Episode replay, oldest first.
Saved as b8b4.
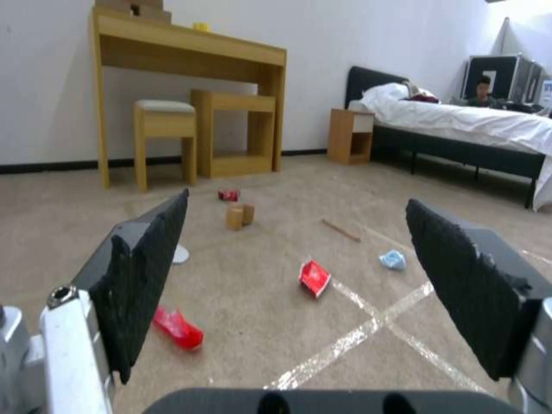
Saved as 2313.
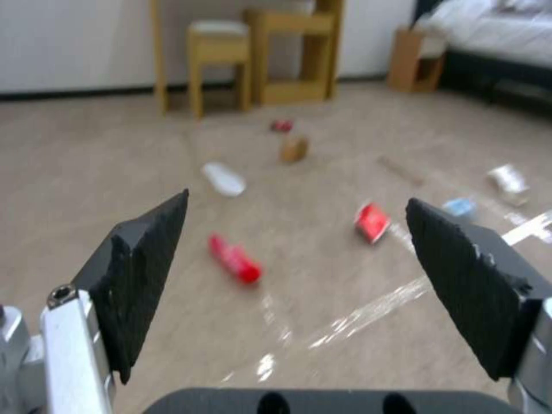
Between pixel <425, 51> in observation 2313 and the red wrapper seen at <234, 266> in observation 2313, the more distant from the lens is pixel <425, 51> in observation 2313.
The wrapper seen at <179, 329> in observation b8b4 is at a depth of 0.74 meters.
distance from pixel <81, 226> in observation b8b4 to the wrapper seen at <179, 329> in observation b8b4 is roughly 0.84 meters
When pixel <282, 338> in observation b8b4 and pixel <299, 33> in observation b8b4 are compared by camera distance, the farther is pixel <299, 33> in observation b8b4.
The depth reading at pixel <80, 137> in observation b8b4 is 1.96 meters.
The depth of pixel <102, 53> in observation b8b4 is 1.88 meters.
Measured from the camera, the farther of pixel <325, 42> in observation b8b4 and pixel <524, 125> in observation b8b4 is pixel <325, 42> in observation b8b4.
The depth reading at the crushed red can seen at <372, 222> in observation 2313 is 0.97 meters.
